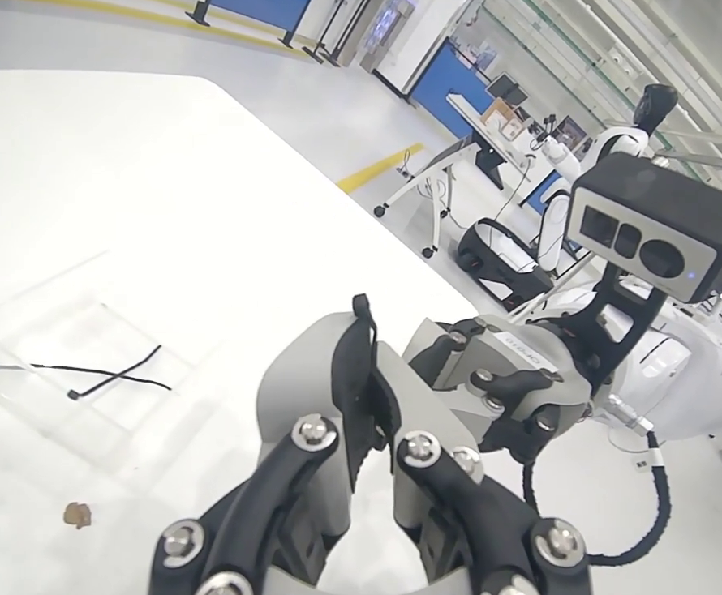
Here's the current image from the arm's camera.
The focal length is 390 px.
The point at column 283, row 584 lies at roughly 5.9 centimeters from the camera.
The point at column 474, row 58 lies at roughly 528.2 centimeters from the camera.
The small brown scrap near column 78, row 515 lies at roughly 17.6 centimeters from the camera.
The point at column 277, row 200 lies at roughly 51.4 centimeters from the camera.
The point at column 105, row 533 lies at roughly 17.8 centimeters from the camera.
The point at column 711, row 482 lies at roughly 283.8 centimeters from the camera.
